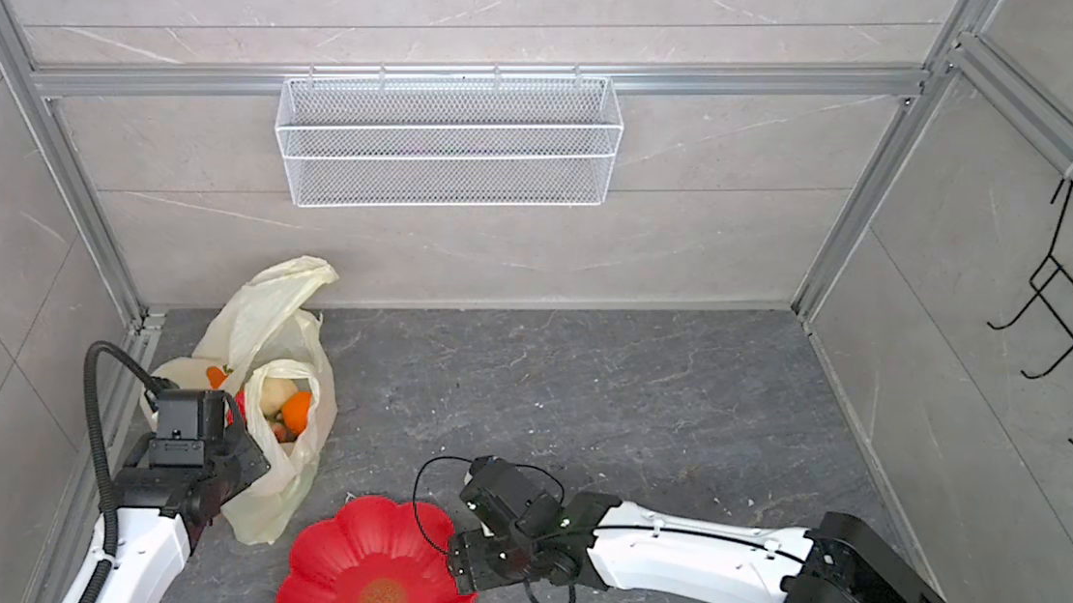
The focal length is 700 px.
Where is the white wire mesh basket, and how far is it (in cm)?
(332, 149), 89.9 cm
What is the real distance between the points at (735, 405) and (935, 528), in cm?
30.5
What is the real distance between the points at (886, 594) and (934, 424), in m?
0.64
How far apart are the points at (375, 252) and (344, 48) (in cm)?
34.8
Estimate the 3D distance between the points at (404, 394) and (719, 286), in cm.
59.3
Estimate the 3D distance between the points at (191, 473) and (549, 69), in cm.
67.7
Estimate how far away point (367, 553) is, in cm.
93.7
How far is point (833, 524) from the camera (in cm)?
50.1
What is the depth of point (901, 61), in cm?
93.2
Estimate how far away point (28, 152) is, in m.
0.98
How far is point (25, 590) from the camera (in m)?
0.96
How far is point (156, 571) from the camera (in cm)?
52.9
